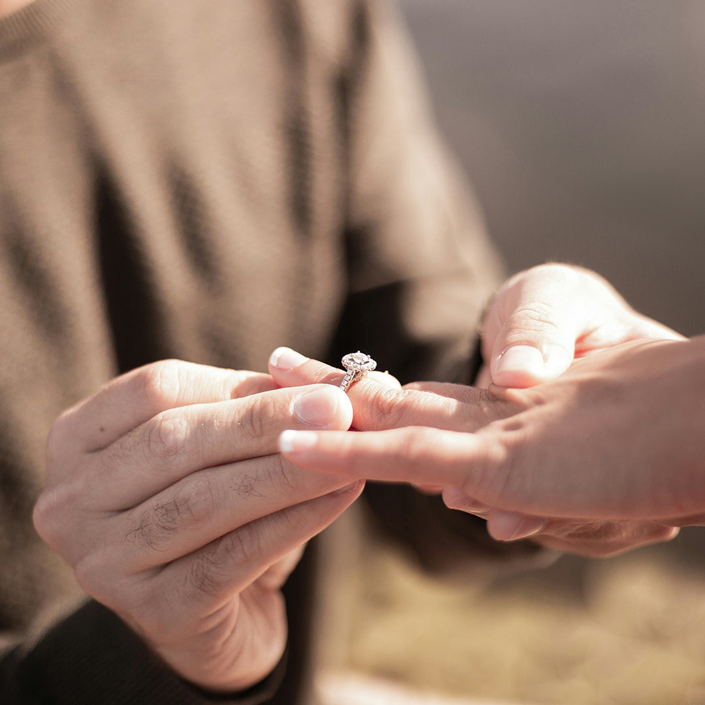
| the engagement ring located at x=356, y=368/pixel x=313, y=451 farther from lens | The engagement ring located at x=356, y=368. |
| direct distance the engagement ring located at x=356, y=368–pixel x=313, y=451 | 0.05 m. |
| viewer distance to pixel x=221, y=187 | 0.32 m. |
| front-most of pixel x=480, y=480, pixel x=8, y=307 | Pixel x=480, y=480. |
| spatial distance pixel x=221, y=187 to pixel x=8, y=307 | 0.10 m. |
